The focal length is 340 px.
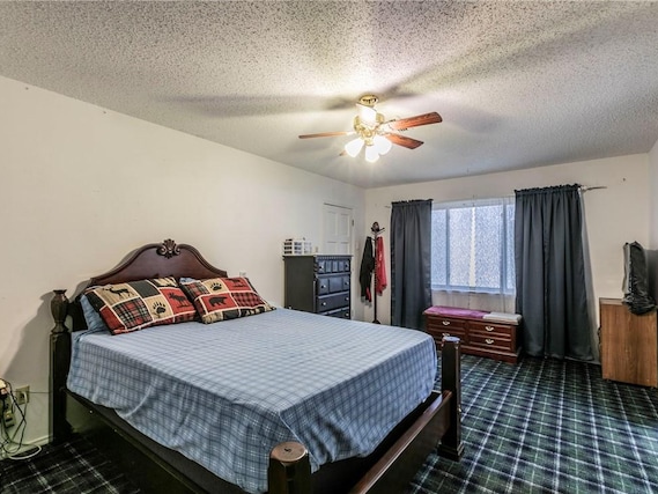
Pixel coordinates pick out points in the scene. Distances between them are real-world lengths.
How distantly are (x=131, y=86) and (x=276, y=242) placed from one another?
2236mm

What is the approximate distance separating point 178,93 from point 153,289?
4.73ft

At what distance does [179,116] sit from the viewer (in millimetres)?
2745

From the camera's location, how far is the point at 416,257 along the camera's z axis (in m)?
5.27

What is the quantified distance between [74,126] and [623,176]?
5.45 metres

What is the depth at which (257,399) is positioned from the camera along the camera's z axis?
1.24 m

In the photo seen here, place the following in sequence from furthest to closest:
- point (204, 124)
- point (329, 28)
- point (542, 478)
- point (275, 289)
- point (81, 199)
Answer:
point (275, 289) → point (204, 124) → point (81, 199) → point (542, 478) → point (329, 28)

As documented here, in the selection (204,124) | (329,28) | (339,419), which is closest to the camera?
(339,419)

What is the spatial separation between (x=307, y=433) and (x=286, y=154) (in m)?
3.15

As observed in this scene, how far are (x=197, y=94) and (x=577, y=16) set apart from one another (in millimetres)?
2209

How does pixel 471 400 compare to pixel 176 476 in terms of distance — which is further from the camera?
pixel 471 400

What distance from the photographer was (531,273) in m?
4.41

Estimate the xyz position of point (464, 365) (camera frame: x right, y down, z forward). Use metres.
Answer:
(1.55, 1.36, 4.00)

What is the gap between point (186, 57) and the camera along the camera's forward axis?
191cm

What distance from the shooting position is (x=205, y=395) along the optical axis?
4.37 feet

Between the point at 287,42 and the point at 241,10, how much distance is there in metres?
0.30

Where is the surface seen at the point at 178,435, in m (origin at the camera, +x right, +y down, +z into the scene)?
(-0.63, 0.79, 1.40)

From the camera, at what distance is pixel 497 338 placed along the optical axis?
420cm

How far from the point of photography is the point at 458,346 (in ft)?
7.38

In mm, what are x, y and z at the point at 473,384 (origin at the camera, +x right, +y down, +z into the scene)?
(1412, 1353, 3416)

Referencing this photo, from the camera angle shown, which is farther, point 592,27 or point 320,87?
point 320,87

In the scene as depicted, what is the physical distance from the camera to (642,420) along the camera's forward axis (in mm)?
2724

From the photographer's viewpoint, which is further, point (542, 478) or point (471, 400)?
point (471, 400)
